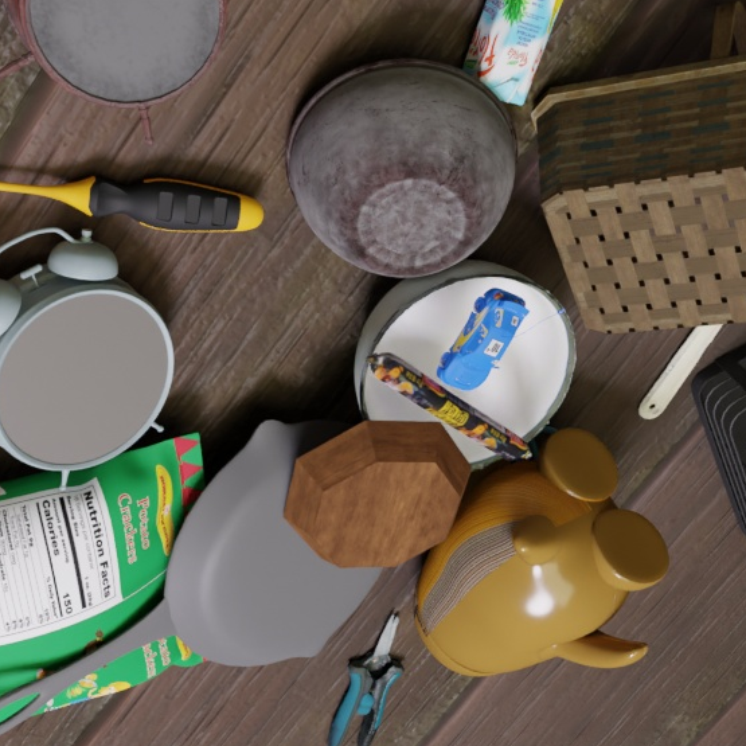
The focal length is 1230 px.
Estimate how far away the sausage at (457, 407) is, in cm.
80.5
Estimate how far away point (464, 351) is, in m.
0.805
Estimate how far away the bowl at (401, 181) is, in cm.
74.8
